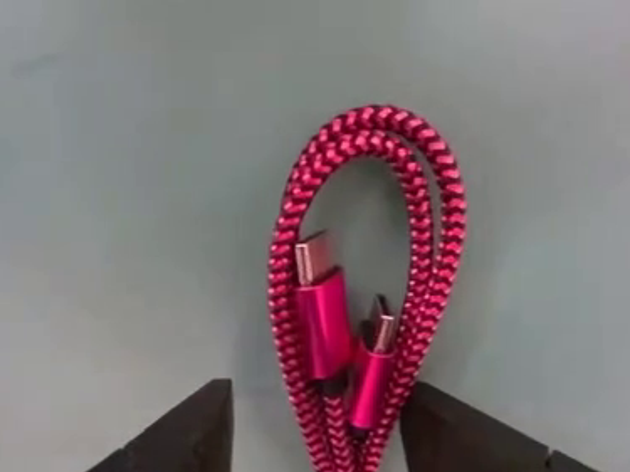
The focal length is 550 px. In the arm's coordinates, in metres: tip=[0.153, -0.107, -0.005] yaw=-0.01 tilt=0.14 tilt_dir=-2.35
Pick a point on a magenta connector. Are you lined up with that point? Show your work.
Magenta connector: at (320, 296)
Where the gripper would land: (320, 403)
Error right in the picture ~ -0.001 m
Error up in the picture ~ 0.029 m
Picture right, in the arm's axes = (cos(yaw), sin(yaw)) = (cos(-0.01), sin(-0.01)) = (1.000, -0.010)
Picture up, in the arm's axes = (-sin(yaw), cos(yaw)) = (0.010, 1.000)
Move = error right * picture right + error up * picture up = -0.001 * (1.000, -0.010) + 0.029 * (0.010, 1.000) = (-0.001, 0.029) m
New position = tip + move = (0.153, -0.107) + (-0.001, 0.029) = (0.152, -0.078) m
Length of the move = sqrt((-0.001)**2 + 0.029**2) = 0.029 m
Lined up (within 0.02 m)? 0.029 >= 0.02, so no
